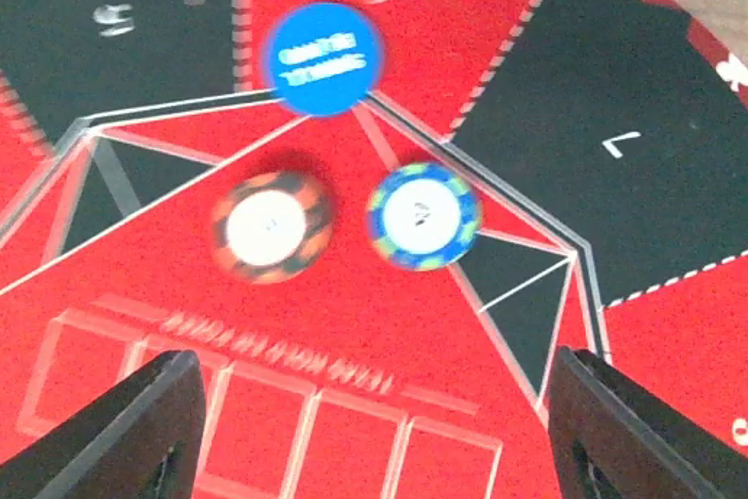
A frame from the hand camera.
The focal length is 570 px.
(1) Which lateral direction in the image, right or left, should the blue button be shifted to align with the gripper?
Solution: right
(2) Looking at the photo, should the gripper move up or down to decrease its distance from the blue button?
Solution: up
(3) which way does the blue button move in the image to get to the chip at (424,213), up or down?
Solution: down
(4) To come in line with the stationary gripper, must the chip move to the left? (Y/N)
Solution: Y
